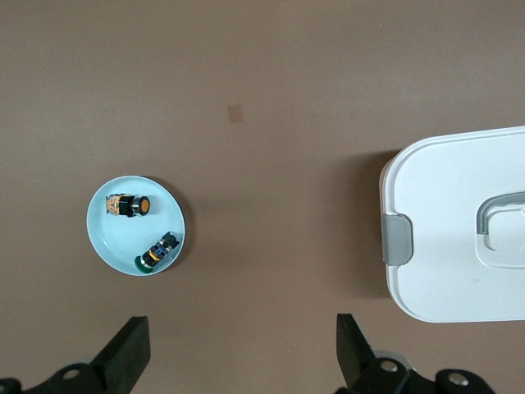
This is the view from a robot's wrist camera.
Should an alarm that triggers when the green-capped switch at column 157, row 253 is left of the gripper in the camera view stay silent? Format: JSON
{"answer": "no"}
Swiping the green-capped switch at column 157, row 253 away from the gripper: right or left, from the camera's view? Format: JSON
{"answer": "left"}
